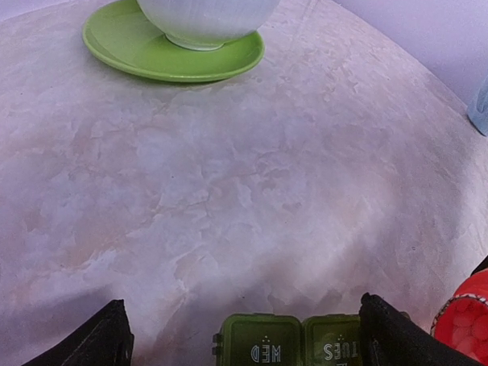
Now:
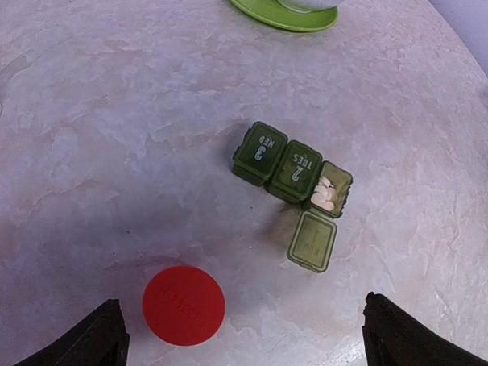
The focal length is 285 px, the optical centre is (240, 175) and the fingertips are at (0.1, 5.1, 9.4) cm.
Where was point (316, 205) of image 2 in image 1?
out of view
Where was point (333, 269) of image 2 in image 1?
out of view
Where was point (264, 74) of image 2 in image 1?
[190, 178]
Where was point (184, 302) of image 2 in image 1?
out of view
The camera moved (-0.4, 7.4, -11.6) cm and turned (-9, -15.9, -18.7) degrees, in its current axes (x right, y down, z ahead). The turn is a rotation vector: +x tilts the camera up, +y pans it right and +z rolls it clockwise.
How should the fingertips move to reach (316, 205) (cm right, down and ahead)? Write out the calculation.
Match in image 1: out of view, so can't triangulate
Depth by eye ≈ 19.6 cm
Right of the camera ≈ 5.4 cm
Down from the camera ≈ 2.2 cm
From the fingertips = (right, down, depth) - fingertips = (5.4, 2.2, 19.6) - (0.1, 5.1, 9.4) = (5.3, -2.9, 10.2) cm
Between the fingers? no
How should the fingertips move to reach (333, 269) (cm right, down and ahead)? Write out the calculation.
Match in image 1: out of view, so can't triangulate
Depth by eye ≈ 20.2 cm
Right of the camera ≈ 7.1 cm
Down from the camera ≈ 7.2 cm
From the fingertips = (right, down, depth) - fingertips = (7.1, 7.2, 20.2) - (0.1, 5.1, 9.4) = (7.0, 2.1, 10.8) cm
Between the fingers? no
